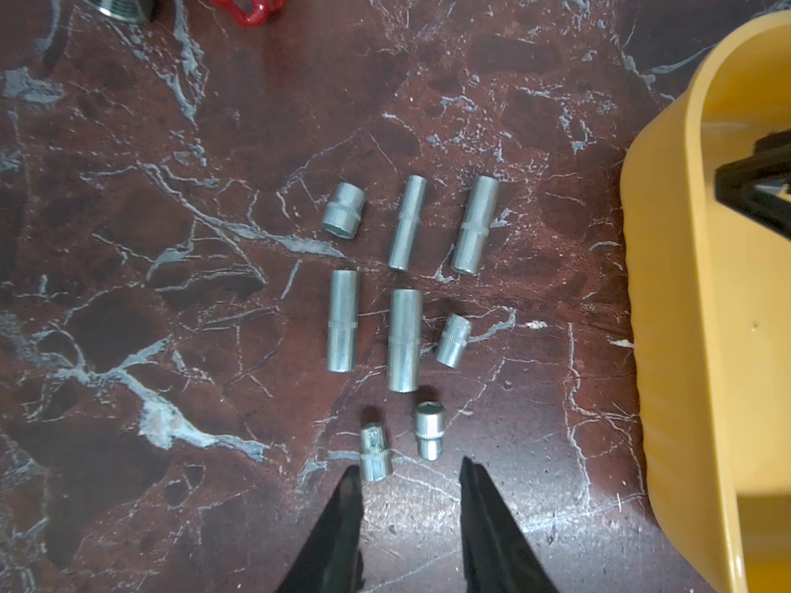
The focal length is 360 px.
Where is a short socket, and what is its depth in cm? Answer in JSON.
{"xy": [341, 217], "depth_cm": 17.7}
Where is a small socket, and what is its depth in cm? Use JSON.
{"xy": [430, 414], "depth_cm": 17.6}
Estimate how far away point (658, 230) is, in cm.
15.8
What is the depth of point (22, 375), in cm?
18.4
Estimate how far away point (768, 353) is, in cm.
19.6
